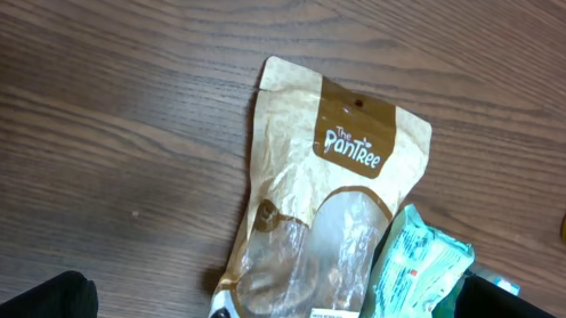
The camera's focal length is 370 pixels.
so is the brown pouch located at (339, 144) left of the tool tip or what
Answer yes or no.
no

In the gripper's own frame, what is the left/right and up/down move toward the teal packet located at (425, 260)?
right 12.4 centimetres, down 12.9 centimetres

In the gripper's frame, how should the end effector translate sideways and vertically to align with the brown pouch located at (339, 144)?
right 4.9 centimetres, down 3.2 centimetres

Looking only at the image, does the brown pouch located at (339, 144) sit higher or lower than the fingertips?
higher

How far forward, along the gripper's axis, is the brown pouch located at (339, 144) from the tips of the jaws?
17.0 centimetres

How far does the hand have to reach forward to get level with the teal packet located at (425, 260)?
16.0 centimetres

